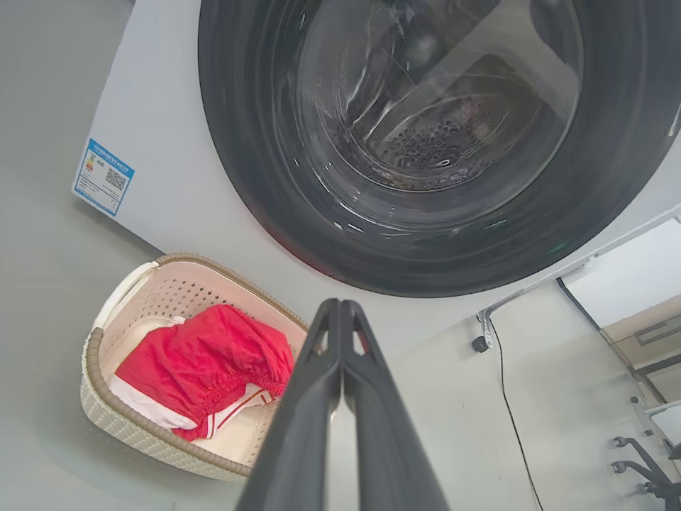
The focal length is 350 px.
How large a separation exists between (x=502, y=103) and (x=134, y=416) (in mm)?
511

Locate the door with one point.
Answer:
(250, 141)

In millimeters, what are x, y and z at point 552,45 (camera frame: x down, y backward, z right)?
(-209, -347, 211)

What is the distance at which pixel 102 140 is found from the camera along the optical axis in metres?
0.47

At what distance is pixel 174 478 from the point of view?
16.73 inches

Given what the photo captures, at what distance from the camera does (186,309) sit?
1.667 ft

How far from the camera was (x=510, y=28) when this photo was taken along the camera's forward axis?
0.35 m

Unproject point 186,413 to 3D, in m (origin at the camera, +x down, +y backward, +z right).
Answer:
(0.202, -0.427, -0.197)

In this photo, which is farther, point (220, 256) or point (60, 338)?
point (220, 256)

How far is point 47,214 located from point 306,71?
1.262 ft

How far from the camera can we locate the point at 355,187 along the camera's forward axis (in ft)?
1.53

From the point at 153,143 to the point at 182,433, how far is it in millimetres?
386

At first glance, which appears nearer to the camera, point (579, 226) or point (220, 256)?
point (579, 226)

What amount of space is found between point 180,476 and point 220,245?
1.082 ft

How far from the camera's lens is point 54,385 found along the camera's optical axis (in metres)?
0.37

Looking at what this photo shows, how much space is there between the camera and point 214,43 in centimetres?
35.5

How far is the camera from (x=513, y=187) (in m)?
0.43
